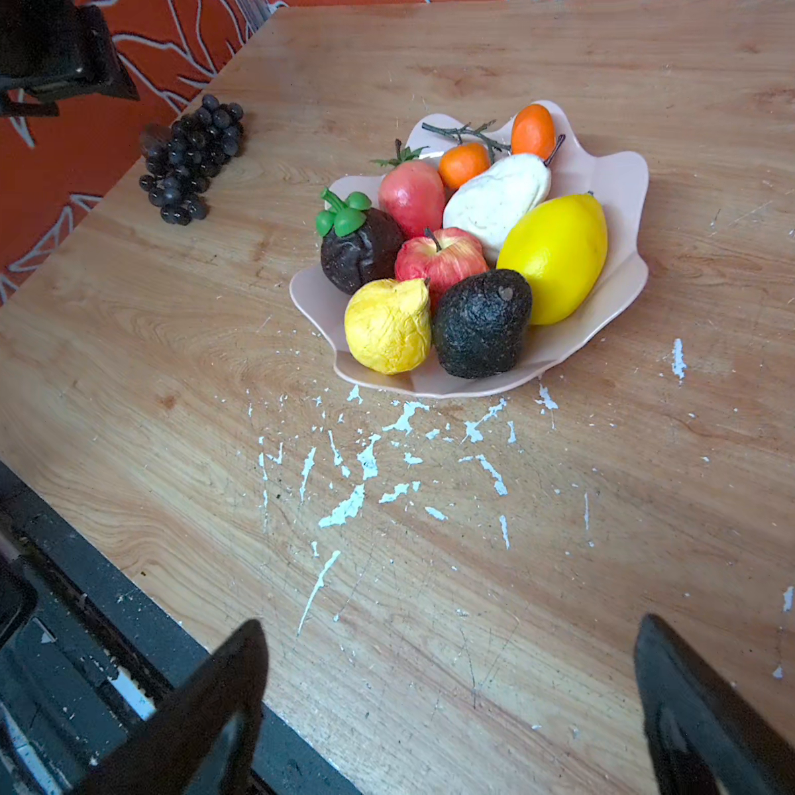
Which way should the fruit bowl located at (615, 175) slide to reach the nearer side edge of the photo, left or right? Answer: Right.
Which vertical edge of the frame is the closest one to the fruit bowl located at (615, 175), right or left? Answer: Right.
